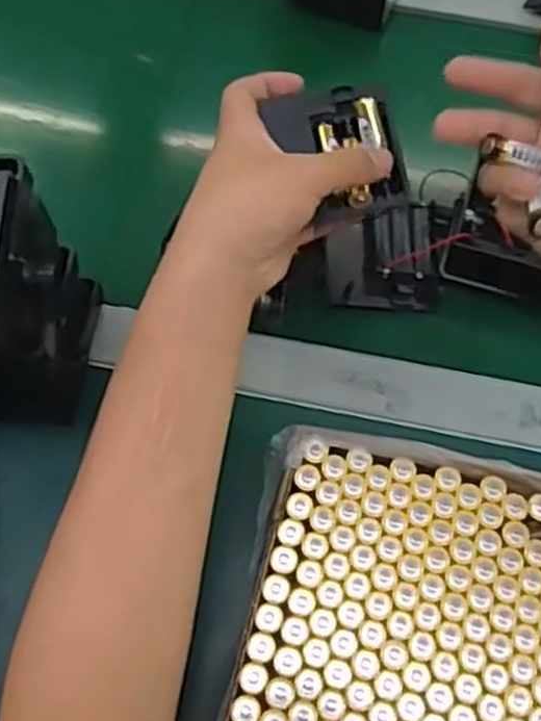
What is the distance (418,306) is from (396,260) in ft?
0.116

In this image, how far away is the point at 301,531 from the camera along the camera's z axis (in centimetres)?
42.4

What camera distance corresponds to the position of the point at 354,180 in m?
0.422

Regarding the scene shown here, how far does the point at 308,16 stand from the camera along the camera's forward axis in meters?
0.635

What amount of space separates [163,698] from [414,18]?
52.9 cm

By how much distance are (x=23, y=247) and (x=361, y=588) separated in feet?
0.778

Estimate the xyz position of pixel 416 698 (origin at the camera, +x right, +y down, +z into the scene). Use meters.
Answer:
(0.071, 0.162, 0.396)

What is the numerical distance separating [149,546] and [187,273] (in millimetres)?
131

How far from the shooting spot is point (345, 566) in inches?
16.46

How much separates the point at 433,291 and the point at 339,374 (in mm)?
82

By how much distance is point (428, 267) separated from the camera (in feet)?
1.711

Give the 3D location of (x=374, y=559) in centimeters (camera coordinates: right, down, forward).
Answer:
(5.4, 10.1, 41.9)

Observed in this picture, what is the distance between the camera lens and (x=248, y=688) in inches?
15.78

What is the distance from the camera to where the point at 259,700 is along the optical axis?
0.398m

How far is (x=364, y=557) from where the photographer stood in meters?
0.419

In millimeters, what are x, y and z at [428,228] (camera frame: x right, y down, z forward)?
(107, -90, 531)

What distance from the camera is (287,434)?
0.449 m
